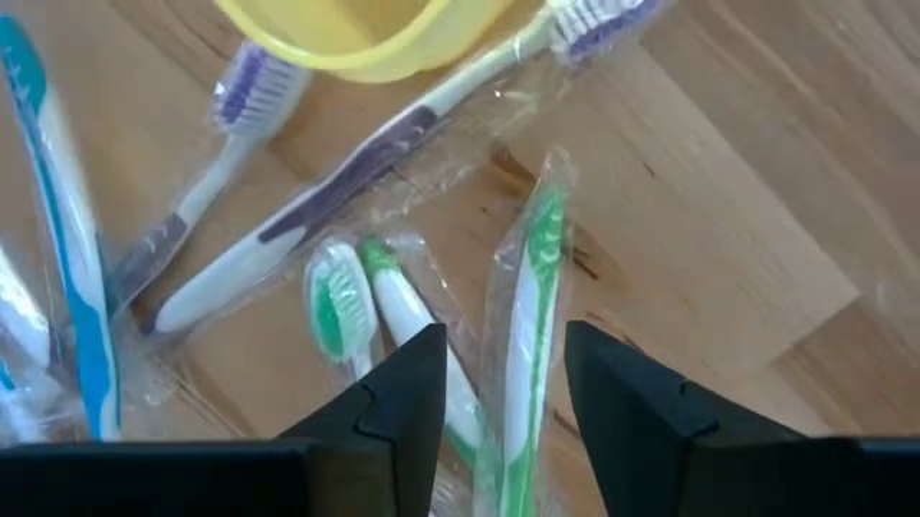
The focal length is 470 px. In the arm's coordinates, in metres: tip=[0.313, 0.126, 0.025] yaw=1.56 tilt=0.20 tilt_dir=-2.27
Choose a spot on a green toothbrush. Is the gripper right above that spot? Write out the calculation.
Green toothbrush: pixel (535, 310)
Going straight down, the gripper lands at: (521, 302)
Gap right in the picture ≈ 0.004 m
Gap up in the picture ≈ -0.003 m
Picture right, in the arm's axes = (cos(yaw), sin(yaw)) = (cos(1.56), sin(1.56)) = (0.011, 1.000)
Picture up, in the arm's axes = (-sin(yaw), cos(yaw)) = (-1.000, 0.011)
Move = gap right · picture right + gap up · picture up = 0.004 · (0.011, 1.000) + (-0.003) · (-1.000, 0.011) = (0.003, 0.004) m
New position = tip + move = (0.313, 0.126) + (0.003, 0.004) = (0.316, 0.130) m
Distance to move = √(0.003² + 0.004²) = 0.005 m
Lined up (within 0.02 m)? 0.005 < 0.02, so yes
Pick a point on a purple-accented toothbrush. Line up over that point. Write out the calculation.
Purple-accented toothbrush: pixel (360, 181)
Going straight down, the gripper lands at: (521, 302)
Gap right in the picture ≈ -0.046 m
Gap up in the picture ≈ 0.034 m
Picture right, in the arm's axes = (cos(yaw), sin(yaw)) = (cos(1.56), sin(1.56)) = (0.011, 1.000)
Picture up, in the arm's axes = (-sin(yaw), cos(yaw)) = (-1.000, 0.011)
Move = gap right · picture right + gap up · picture up = -0.046 · (0.011, 1.000) + 0.034 · (-1.000, 0.011) = (-0.035, -0.046) m
New position = tip + move = (0.313, 0.126) + (-0.035, -0.046) = (0.278, 0.080) m
Distance to move = √((-0.035)² + (-0.046)²) = 0.058 m
Lined up before the move (within 0.02 m)? 0.058 ≥ 0.02, so no
